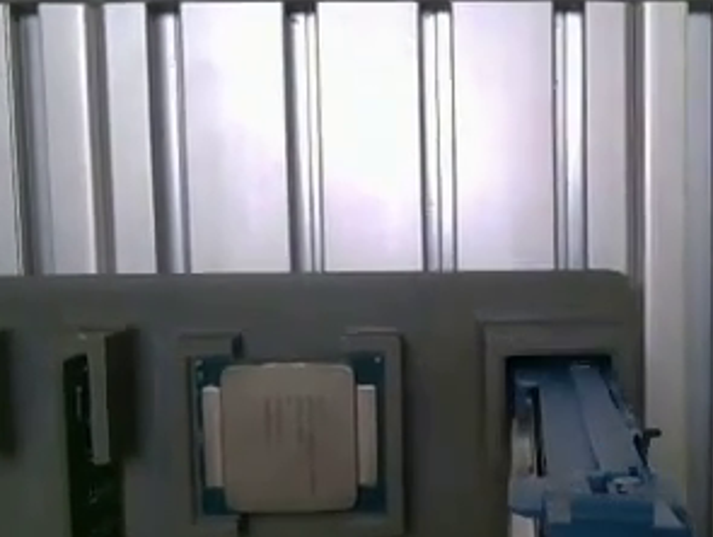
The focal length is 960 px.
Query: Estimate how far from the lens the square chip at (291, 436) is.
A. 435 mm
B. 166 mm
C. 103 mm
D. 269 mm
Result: D.
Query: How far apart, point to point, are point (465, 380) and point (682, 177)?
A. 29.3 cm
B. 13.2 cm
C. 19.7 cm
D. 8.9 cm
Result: D.
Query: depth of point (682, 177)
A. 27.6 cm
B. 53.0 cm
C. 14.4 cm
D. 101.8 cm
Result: A.
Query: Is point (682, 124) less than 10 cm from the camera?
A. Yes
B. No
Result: B.
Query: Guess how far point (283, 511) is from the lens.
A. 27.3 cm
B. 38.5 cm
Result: A.
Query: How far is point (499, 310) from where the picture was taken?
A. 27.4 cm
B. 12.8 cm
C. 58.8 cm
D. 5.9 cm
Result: A.
